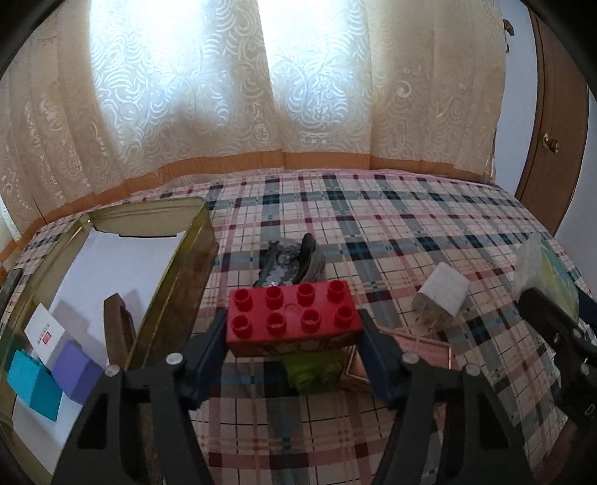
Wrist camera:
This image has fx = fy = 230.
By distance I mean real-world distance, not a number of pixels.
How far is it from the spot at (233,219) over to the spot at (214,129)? ~15.7cm
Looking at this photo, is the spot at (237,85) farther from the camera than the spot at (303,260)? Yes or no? Yes
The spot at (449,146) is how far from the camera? ~32.0cm
